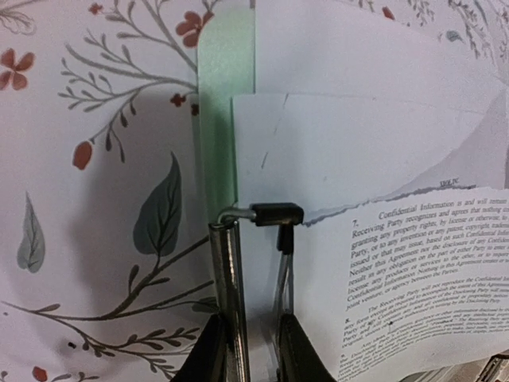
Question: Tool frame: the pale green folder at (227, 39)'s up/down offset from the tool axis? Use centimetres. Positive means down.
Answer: -9.6

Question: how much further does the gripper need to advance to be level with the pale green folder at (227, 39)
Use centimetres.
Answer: 2.4

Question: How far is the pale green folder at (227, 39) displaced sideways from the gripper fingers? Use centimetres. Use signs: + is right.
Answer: -0.8

